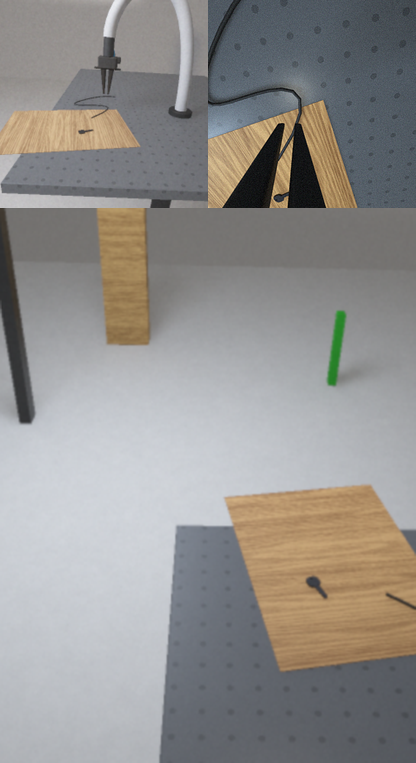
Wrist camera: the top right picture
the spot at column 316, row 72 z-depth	17.6 cm
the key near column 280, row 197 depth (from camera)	25.5 cm
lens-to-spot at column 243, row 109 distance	18.4 cm
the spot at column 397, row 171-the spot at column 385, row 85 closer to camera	The spot at column 385, row 85
